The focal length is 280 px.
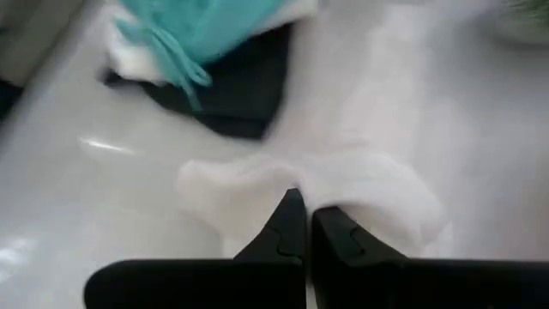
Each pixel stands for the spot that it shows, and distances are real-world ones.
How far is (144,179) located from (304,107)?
200mm

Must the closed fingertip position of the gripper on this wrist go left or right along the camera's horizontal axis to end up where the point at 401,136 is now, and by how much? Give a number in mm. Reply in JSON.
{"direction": "right", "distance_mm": 125}

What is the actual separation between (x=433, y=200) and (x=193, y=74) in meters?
0.28

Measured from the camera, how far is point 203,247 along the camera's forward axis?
283 millimetres

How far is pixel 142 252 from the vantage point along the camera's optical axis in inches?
11.29

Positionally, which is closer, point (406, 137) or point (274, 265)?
point (274, 265)

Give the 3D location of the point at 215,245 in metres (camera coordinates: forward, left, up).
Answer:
(0.283, 0.062, -0.091)

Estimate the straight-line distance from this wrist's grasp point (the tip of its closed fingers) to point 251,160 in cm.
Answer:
20.2

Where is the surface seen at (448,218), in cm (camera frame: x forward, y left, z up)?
(27.1, -16.9, -6.2)

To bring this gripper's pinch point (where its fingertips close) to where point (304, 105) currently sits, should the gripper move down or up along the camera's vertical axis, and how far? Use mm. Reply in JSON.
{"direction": "up", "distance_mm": 77}

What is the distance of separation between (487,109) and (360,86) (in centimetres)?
13.8

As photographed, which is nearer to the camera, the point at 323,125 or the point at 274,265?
the point at 274,265

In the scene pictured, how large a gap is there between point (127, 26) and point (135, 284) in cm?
32.8

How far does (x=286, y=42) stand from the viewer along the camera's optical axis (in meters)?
0.35

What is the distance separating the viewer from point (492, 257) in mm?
257

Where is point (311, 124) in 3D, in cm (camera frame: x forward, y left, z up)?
(31.5, -4.0, 3.6)

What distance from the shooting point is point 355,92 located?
32.2 cm

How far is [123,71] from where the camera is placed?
1.002ft

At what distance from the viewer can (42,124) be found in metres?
0.34

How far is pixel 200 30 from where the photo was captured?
268mm

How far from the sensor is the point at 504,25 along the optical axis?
314mm

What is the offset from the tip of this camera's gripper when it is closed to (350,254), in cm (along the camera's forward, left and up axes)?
(-4.9, -0.6, -0.3)

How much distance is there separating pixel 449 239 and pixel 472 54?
0.717 feet

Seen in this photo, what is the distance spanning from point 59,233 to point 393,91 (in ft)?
1.32
